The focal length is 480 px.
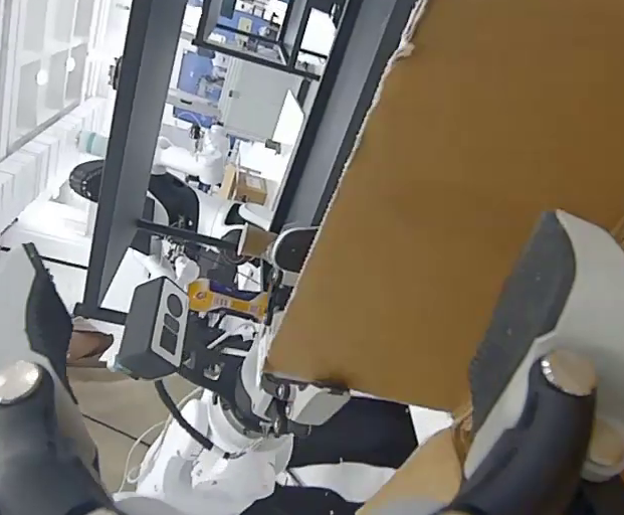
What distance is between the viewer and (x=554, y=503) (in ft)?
0.218

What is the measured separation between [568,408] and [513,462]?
11 millimetres

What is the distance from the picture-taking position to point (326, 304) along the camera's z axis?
0.835 feet

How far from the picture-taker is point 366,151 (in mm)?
208

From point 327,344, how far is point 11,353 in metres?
0.195

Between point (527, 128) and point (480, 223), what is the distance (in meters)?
0.048

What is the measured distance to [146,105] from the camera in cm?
73.6

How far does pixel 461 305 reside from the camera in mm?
251

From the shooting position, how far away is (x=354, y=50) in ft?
2.535

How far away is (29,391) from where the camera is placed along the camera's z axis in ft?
0.257

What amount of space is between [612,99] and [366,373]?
182mm

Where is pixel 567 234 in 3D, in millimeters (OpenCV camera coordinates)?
(46, -3, 87)

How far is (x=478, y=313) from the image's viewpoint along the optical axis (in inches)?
9.99

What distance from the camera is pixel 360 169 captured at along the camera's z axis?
212 millimetres

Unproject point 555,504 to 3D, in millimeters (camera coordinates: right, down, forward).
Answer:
(31, 32, 67)

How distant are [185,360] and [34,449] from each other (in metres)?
0.299

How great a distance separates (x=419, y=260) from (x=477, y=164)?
0.179 ft

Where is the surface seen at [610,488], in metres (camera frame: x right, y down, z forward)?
(0.048, 0.038, 0.083)
